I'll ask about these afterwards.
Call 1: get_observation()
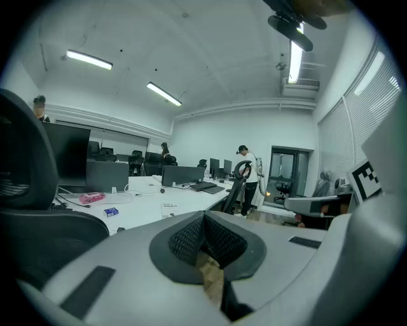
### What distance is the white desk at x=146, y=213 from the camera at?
0.49 m.

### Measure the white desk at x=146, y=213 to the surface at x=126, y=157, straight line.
3.46 m.

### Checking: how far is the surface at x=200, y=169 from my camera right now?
1.55 m.

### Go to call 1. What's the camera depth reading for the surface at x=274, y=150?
2.35 m.

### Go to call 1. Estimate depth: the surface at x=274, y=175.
2.38 m.

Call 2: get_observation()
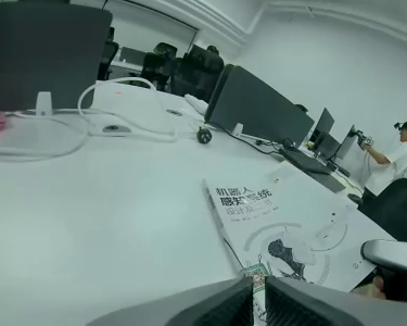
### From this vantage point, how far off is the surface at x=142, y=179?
0.27 m.

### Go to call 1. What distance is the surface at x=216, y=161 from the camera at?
2.39 m.

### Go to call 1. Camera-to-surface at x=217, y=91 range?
2.63 m.

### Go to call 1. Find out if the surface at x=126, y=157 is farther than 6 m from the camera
No.

